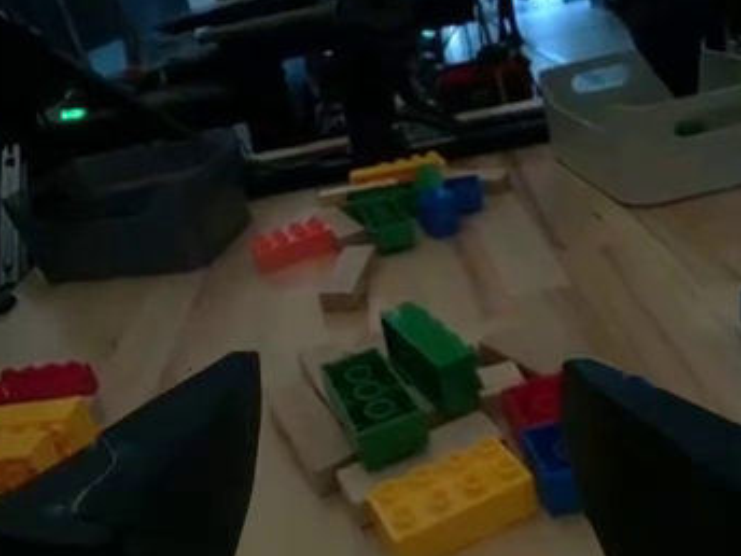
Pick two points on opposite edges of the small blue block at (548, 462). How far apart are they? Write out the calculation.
Real span ≈ 3.6 cm
Edges: (538, 428), (563, 513)
Apparent span = sqrt((563 - 538)^2 + (513 - 428)^2) = 89 px
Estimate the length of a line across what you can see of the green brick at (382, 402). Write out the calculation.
Real span ≈ 3.3 cm
Edges: (344, 423), (407, 390)
Apparent span = sqrt((407 - 344)^2 + (423 - 390)^2) = 71 px
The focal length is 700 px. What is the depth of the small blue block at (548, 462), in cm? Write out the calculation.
Depth = focal length * real span / apparent span = 700 * 3.6 / 89 = 28.3 cm
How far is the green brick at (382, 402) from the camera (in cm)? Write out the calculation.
Depth = focal length * real span / apparent span = 700 * 3.3 / 71 = 32.5 cm
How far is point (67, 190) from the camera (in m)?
0.66
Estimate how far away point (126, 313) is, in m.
0.56
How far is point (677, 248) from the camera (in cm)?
47.2
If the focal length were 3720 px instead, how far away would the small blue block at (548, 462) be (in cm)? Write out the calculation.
Depth = focal length * real span / apparent span = 3720 * 3.6 / 89 = 150.5 cm
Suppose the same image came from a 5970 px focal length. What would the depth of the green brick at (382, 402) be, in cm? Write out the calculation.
Depth = focal length * real span / apparent span = 5970 * 3.3 / 71 = 277.5 cm
